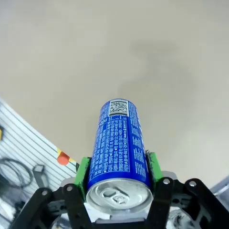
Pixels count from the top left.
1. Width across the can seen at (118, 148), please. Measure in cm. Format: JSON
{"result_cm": 4.5}
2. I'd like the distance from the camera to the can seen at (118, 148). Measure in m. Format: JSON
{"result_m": 0.133}
